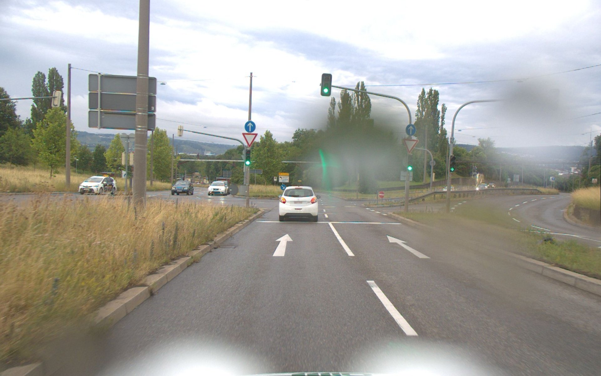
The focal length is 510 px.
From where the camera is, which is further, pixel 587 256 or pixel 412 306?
pixel 587 256

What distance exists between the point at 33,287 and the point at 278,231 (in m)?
11.8

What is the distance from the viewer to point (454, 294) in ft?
23.9

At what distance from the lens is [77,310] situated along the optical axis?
16.5 feet

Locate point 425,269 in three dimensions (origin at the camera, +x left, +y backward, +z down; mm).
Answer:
(-2249, -9464, 1516)

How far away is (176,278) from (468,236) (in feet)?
29.4

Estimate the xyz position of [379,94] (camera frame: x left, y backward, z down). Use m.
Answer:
(-3.78, -25.93, -4.40)

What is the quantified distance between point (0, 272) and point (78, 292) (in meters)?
1.23

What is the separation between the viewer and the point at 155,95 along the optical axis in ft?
50.6

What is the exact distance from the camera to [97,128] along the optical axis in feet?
50.3

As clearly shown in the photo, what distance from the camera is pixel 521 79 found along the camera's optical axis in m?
42.2

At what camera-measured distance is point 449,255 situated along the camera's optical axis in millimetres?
11499

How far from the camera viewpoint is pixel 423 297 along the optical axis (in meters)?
7.10

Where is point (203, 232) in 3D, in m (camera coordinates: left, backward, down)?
(2.54, -12.66, 1.13)

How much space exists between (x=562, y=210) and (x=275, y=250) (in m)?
39.2

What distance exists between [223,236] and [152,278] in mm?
6519

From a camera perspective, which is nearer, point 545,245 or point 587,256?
point 587,256

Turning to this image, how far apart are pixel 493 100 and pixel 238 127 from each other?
13.3 metres

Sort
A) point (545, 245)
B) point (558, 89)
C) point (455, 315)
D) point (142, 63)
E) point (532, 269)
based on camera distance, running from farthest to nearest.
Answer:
point (558, 89), point (142, 63), point (545, 245), point (532, 269), point (455, 315)

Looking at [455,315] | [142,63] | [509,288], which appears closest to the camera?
[455,315]

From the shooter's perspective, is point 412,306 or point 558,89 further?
point 558,89

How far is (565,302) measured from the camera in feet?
22.6

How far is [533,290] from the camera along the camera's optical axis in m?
7.80
